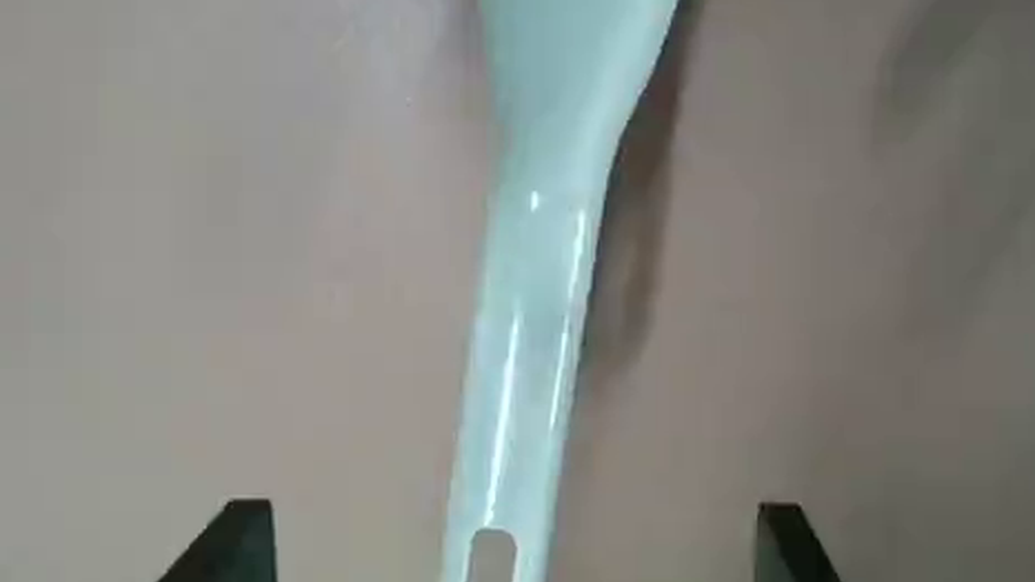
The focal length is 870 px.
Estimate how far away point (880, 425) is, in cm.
26.7
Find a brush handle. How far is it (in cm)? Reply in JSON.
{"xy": [540, 254], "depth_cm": 18.8}
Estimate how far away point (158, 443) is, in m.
0.305
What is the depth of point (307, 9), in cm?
20.9
